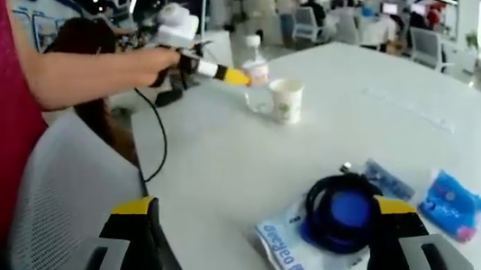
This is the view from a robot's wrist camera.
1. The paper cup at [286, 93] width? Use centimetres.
about 5.7 cm
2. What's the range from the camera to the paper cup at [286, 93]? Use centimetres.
about 36.9 cm
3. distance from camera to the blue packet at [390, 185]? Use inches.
about 8.6 in
